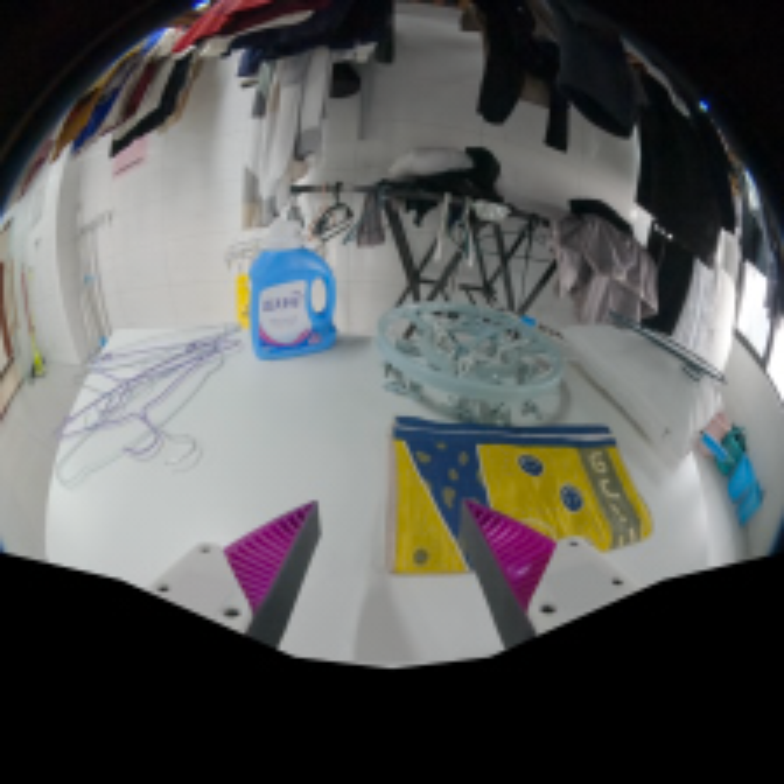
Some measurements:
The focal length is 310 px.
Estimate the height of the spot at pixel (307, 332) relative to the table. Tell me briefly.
Relative to the table, the height of the spot at pixel (307, 332) is 4.0cm.
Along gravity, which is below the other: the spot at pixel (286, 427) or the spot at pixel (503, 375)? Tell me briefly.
The one that's lower is the spot at pixel (286, 427).
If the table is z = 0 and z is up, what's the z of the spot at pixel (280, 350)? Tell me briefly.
Measured up from the table, the spot at pixel (280, 350) is at 1.6cm.
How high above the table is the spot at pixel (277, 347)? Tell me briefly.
The spot at pixel (277, 347) is 2.2cm above the table.
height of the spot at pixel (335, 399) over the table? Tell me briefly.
Measured up from the table, the spot at pixel (335, 399) is at 0.0cm.
